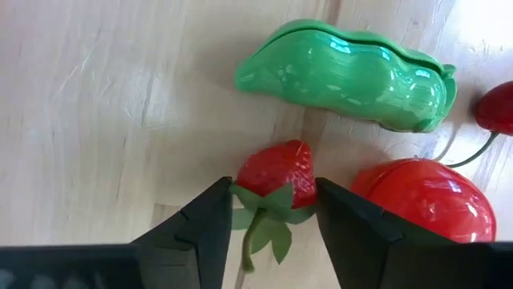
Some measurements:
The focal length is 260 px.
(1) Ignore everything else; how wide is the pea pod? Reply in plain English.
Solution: The real width of the pea pod is roughly 0.029 metres.
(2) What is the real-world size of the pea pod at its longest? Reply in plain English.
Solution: The estimated length of the pea pod is 0.078 metres.
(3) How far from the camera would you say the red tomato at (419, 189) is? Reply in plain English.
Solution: The z-distance from the camera to the red tomato at (419, 189) is 0.096 metres.
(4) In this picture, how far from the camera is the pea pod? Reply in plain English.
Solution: The distance between the lens and the pea pod is 0.087 metres.
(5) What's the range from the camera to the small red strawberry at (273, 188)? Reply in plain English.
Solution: In camera coordinates, the small red strawberry at (273, 188) has a depth of 0.094 metres.
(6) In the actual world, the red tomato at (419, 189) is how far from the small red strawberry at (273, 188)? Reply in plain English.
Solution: The distance from the red tomato at (419, 189) to the small red strawberry at (273, 188) is 0.054 metres.
